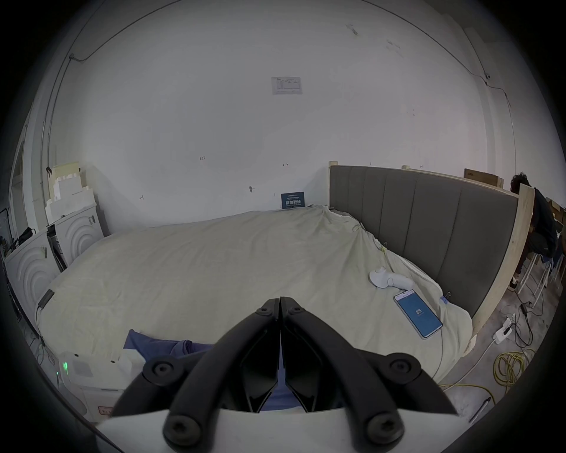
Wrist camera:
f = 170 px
Find the depth of the spot at pixel (179, 121). [cm] Round it. Answer in JSON.
Answer:
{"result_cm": 94}
i need the depth for the spot at pixel (253, 266)
[cm] Round it. Answer in JSON.
Answer:
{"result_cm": 56}
Depth reading at the spot at pixel (257, 184) in cm? Round it. Answer in JSON.
Answer:
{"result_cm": 120}
Please give distance of the spot at pixel (179, 121) from the spot at pixel (402, 123). [cm] Round it. Answer in JSON.
Answer:
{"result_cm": 195}
Which one is more distant from the lens: the spot at pixel (205, 240) or the spot at pixel (402, 123)? Answer in JSON.
Answer:
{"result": "spot at pixel (402, 123)"}
Identify whichever of the spot at pixel (296, 330) and the spot at pixel (289, 295) lies farther from the camera. Answer in JSON.
Answer:
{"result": "spot at pixel (289, 295)"}
What's the length of the vector from the spot at pixel (257, 184) to the spot at pixel (289, 295) in cm? Round it. Answer in JSON.
Answer:
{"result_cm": 95}
